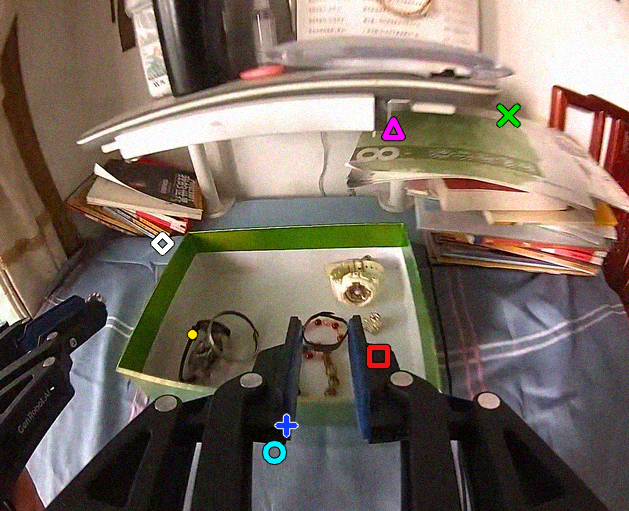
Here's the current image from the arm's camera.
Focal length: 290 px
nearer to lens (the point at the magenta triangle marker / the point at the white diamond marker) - the point at the magenta triangle marker
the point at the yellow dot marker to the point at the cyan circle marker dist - 151 millimeters
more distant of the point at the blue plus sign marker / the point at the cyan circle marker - the point at the cyan circle marker
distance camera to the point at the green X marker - 328 millimeters
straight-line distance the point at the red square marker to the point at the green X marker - 439 millimeters
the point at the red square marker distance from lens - 92 millimeters
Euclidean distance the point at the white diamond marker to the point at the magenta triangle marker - 411 millimeters
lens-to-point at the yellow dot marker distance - 285 millimeters
